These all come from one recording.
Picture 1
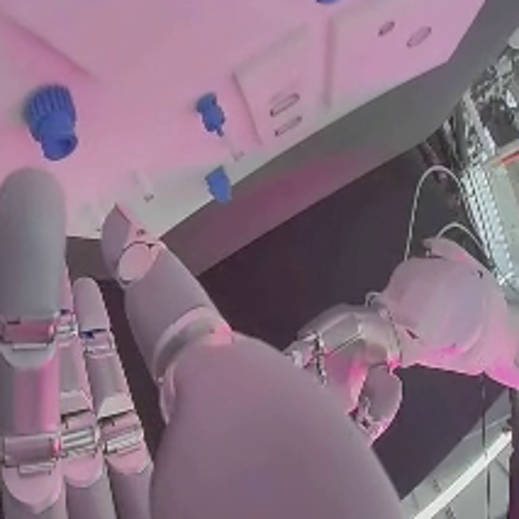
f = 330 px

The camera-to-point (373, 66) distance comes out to 26.4 cm.
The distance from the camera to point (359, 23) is 19.6 cm.
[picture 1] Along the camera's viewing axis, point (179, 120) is 20.8 cm out.
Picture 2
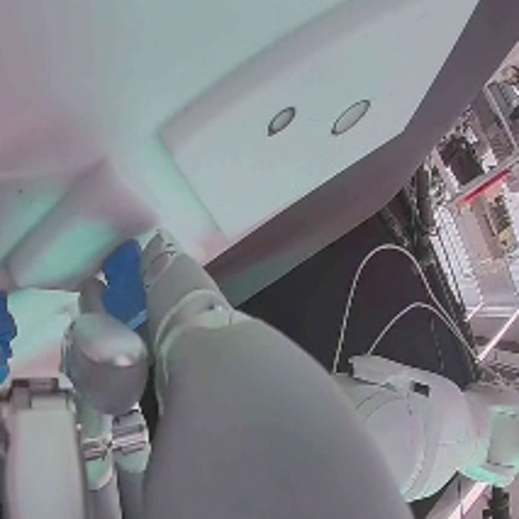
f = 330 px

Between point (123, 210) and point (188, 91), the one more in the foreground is point (188, 91).
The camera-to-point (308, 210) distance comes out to 31.7 cm.
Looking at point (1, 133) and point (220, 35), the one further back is point (220, 35).
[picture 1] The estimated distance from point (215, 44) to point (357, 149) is 38.7 cm.
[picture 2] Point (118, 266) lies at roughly 12.8 cm from the camera.
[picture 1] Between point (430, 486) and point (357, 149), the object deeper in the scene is point (430, 486).
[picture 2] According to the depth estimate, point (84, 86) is 6.8 cm from the camera.
